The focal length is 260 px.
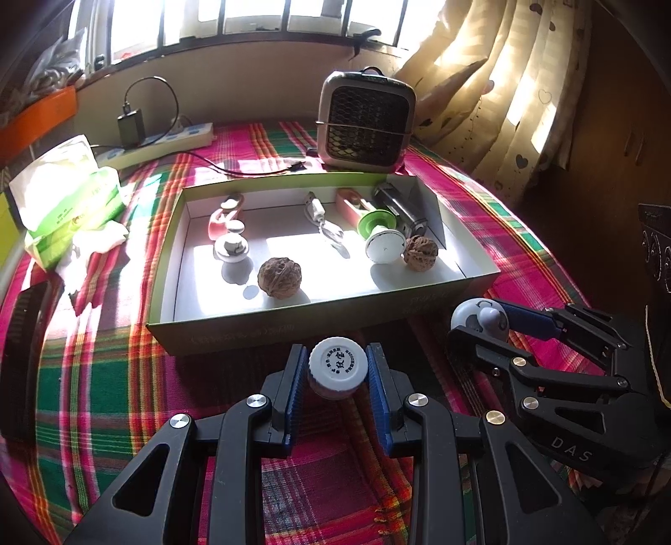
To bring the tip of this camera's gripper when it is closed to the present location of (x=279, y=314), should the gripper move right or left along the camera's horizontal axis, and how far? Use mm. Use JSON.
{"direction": "left", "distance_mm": 28}

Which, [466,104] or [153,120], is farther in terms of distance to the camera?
[466,104]

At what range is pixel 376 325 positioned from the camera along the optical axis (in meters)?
0.172

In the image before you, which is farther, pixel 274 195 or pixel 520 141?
pixel 520 141

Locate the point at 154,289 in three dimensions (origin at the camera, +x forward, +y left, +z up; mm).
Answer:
(122, 104, -2)

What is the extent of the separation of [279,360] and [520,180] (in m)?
0.945

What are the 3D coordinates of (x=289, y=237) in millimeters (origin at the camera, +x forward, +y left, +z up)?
(216, 39, 41)

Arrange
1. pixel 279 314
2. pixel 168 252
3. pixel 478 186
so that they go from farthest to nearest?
1. pixel 478 186
2. pixel 168 252
3. pixel 279 314

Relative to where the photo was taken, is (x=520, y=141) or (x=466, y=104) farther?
(x=520, y=141)

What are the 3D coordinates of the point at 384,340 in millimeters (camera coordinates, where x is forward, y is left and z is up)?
(166, -33, -37)

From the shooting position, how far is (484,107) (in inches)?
20.77

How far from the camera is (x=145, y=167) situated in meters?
0.300

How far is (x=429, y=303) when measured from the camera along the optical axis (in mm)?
171

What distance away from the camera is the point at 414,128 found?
0.523 metres

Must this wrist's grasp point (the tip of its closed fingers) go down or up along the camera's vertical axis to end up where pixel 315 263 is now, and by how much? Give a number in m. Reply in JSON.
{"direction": "up", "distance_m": 0.052}

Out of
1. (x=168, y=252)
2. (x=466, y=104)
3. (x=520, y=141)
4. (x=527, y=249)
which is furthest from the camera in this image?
(x=520, y=141)

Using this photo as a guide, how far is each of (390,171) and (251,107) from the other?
15.54 inches

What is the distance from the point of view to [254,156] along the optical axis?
12.99 inches

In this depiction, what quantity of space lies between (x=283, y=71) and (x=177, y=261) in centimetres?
52.0

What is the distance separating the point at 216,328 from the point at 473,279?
0.169 m

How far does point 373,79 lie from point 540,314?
11.62 inches

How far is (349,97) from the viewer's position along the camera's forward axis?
246 millimetres

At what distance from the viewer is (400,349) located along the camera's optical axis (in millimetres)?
163

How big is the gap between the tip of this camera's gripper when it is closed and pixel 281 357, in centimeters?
3.8

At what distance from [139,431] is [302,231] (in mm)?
200

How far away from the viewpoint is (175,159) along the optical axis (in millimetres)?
316

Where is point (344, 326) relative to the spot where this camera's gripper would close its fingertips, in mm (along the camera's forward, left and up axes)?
(29, -6, 9)
